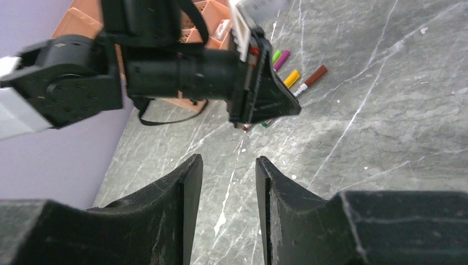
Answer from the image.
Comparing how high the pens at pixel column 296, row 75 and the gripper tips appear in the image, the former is higher.
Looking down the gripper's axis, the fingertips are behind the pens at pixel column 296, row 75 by 26.1 cm.
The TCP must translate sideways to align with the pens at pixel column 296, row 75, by 10.6 cm right.
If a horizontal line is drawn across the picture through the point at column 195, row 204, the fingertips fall above it.
